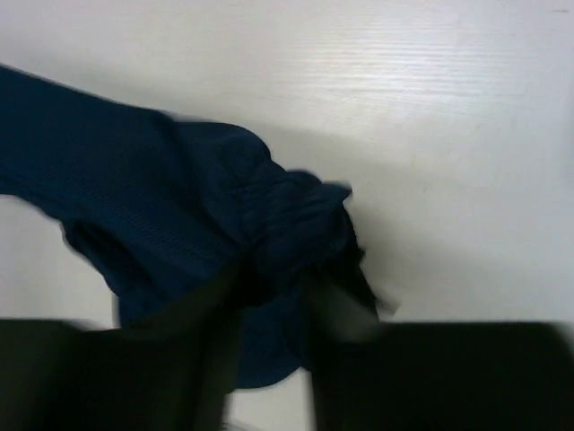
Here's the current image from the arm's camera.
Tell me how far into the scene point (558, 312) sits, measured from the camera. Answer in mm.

around 292 mm

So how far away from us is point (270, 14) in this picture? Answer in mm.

around 319 mm

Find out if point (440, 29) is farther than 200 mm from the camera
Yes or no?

yes

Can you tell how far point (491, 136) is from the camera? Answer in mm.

around 284 mm

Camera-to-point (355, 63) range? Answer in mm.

around 305 mm

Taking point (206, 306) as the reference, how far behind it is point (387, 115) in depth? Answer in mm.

around 219 mm

